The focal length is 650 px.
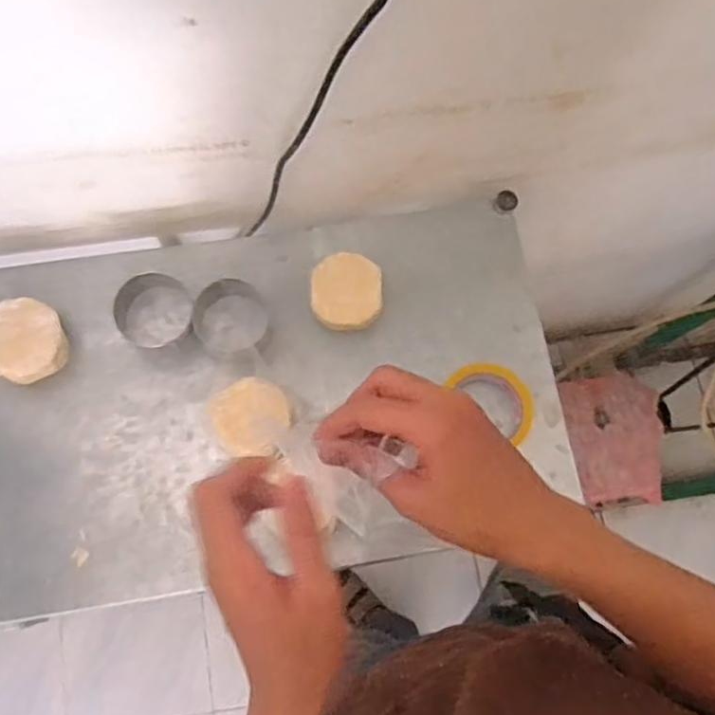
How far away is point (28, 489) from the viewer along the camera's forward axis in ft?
2.194

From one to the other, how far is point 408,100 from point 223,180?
19.9 cm

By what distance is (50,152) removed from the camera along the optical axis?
585 mm

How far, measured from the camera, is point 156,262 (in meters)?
0.717

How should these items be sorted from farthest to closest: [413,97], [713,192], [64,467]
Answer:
[713,192], [64,467], [413,97]

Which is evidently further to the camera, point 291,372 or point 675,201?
point 675,201

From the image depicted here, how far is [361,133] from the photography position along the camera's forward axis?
622 mm

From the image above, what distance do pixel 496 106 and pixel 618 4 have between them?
127 mm

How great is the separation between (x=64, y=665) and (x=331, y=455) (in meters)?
1.290

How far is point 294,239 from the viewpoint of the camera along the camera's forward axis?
751 mm

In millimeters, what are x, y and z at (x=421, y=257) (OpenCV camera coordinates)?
(72, -114, 751)

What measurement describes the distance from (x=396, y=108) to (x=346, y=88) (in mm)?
58

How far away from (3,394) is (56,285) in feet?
0.432

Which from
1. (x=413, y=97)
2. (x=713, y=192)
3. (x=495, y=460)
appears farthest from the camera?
(x=713, y=192)

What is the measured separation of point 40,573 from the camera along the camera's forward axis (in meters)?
0.642

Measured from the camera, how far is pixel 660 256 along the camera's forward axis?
50.88 inches

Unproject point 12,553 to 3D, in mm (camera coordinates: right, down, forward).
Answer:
(-358, 203, 652)

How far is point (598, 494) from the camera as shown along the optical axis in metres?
1.256

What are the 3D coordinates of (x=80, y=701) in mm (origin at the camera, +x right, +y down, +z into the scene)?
(-599, 741, 1342)

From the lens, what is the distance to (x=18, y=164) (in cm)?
58.4

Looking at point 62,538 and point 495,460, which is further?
point 62,538

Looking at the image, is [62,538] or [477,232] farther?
[477,232]

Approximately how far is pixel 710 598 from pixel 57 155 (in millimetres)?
611
